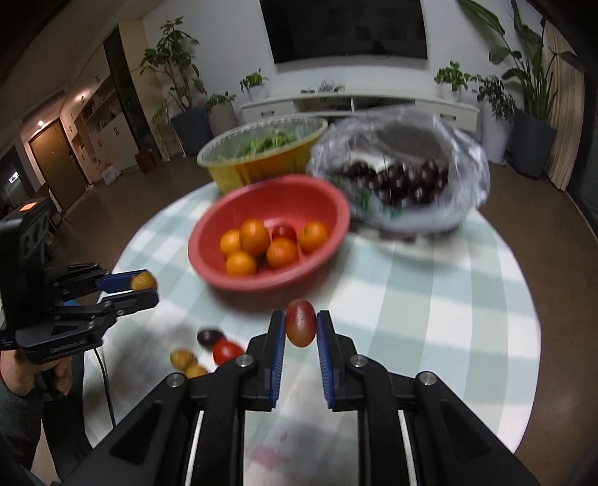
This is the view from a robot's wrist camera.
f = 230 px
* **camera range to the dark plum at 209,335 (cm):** 21
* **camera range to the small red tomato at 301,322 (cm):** 12
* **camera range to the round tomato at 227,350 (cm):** 19
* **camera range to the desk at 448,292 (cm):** 22
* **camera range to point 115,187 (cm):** 253
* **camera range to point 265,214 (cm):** 34
